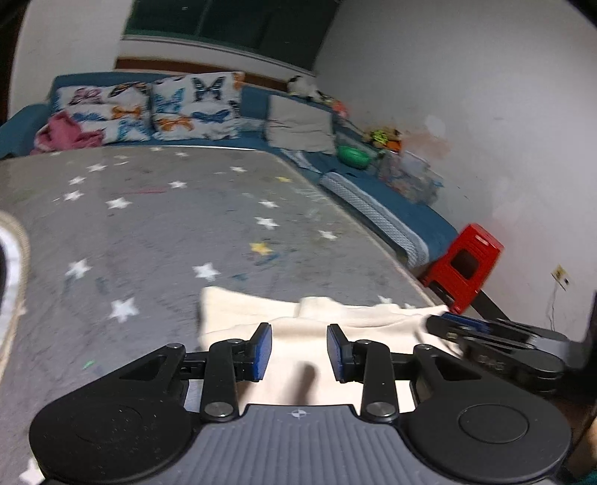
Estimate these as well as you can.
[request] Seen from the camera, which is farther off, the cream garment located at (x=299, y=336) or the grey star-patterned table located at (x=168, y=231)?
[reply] The grey star-patterned table.
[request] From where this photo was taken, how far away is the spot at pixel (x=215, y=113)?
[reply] Roughly 1.51 m.
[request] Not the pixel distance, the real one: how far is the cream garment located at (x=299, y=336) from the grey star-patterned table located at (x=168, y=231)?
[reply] Roughly 0.18 m.
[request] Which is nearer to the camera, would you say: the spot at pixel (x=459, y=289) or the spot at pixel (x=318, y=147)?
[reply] The spot at pixel (x=459, y=289).
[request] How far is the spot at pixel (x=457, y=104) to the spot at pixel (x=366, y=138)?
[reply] Roughly 0.80 m.
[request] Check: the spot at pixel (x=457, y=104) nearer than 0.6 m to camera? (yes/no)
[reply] No.
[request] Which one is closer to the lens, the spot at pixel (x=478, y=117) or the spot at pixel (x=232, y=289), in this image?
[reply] The spot at pixel (x=232, y=289).
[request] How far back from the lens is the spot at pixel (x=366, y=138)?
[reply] Roughly 2.02 m.
